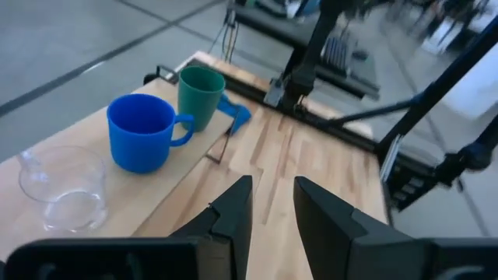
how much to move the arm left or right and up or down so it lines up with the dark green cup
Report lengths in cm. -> 9.4 cm to the left / 0.1 cm up
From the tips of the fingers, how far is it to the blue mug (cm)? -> 32.9 cm
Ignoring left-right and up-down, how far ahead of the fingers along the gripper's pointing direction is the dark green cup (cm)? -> 37.8 cm
